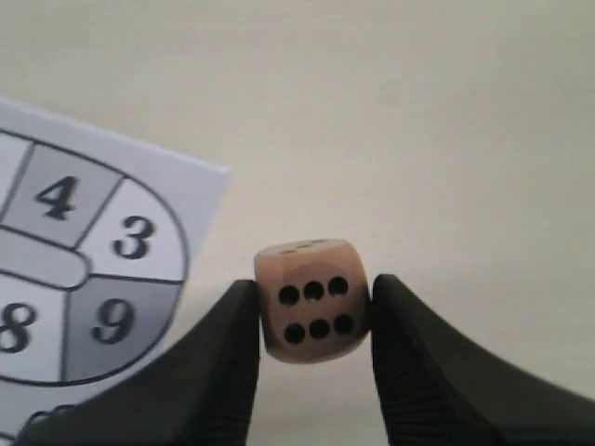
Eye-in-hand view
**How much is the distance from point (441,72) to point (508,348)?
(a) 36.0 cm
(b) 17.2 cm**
(b)

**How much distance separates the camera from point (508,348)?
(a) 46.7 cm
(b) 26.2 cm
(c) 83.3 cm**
(b)

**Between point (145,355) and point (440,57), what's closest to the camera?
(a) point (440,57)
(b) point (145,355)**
(b)

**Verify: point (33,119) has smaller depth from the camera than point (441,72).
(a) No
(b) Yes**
(b)

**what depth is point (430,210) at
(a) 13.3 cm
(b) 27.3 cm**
(b)

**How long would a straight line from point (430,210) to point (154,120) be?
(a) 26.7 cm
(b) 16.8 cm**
(b)

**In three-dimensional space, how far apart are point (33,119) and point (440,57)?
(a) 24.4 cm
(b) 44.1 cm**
(a)

